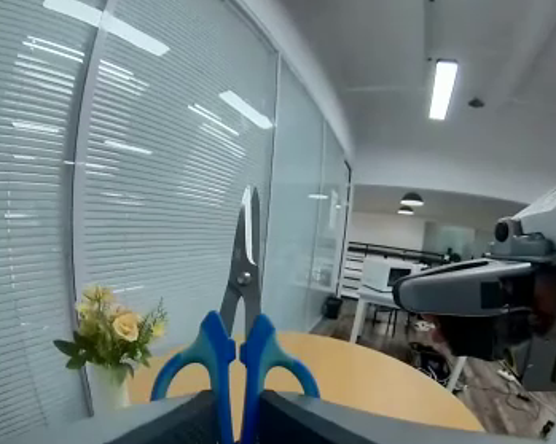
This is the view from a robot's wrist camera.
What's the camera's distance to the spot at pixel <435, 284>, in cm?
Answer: 15.5
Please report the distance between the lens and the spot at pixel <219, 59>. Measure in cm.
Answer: 101.9
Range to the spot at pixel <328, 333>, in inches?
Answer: 104.1
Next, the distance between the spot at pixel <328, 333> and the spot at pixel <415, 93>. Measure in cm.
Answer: 341.6
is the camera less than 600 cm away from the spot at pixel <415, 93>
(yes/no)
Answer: Yes
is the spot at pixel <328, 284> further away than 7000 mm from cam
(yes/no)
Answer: No
